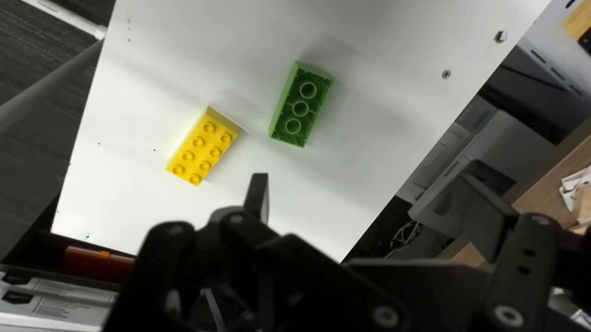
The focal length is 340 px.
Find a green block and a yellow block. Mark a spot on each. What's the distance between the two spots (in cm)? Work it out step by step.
Green block: at (308, 82), depth ≈ 26.3 cm
Yellow block: at (210, 139), depth ≈ 28.2 cm
Gap across the image ≈ 9.2 cm
Depth gap = 28.2 - 26.3 = 1.9 cm
Distance = sqrt(gap across the image^2 + depth gap^2) = sqrt(9.2^2 + 1.9^2) = 9.4 cm
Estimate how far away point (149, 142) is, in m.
0.298
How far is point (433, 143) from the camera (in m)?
0.331
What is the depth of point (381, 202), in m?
0.362
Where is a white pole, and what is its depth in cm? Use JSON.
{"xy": [93, 26], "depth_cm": 95.1}
